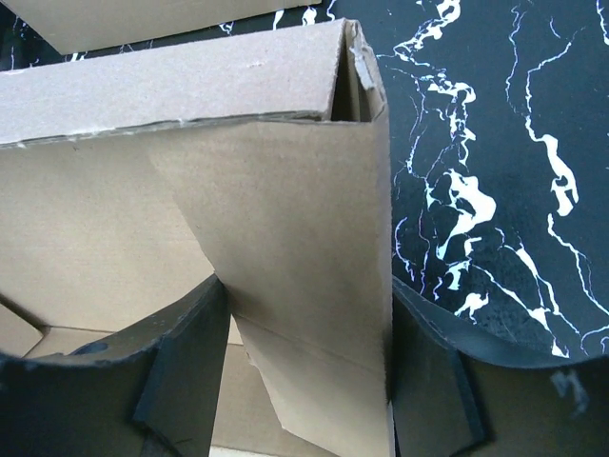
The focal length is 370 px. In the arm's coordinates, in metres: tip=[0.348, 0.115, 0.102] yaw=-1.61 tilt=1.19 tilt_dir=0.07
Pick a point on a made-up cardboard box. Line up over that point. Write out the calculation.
Made-up cardboard box: pixel (235, 151)
Going straight down, the gripper lands at: (303, 281)
Offset right in the picture ≈ 0.004 m
Offset up in the picture ≈ 0.018 m
Picture right, in the arm's axes = (cos(yaw), sin(yaw)) = (cos(-1.61), sin(-1.61)) = (-0.039, -0.999)
Picture up, in the arm's axes = (-sin(yaw), cos(yaw)) = (0.999, -0.039)
Move = offset right · picture right + offset up · picture up = 0.004 · (-0.039, -0.999) + 0.018 · (0.999, -0.039) = (0.018, -0.005) m
New position = tip + move = (0.348, 0.115) + (0.018, -0.005) = (0.366, 0.110) m
Distance to move = √(0.018² + (-0.005)²) = 0.019 m
Lined up before moving (within 0.02 m)? 0.019 < 0.02, so yes
